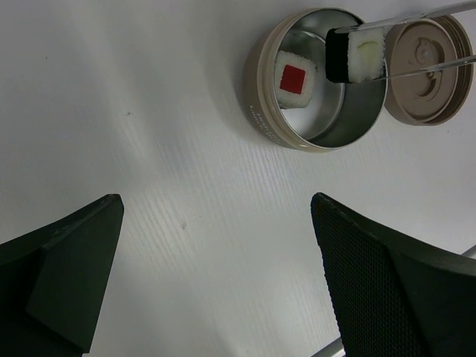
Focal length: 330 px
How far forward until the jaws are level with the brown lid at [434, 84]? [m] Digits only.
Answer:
0.208
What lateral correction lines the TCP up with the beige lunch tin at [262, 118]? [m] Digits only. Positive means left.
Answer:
-0.039
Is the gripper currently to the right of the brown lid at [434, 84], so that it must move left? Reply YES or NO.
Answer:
NO
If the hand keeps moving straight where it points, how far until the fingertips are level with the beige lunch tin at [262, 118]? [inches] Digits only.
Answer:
4.6
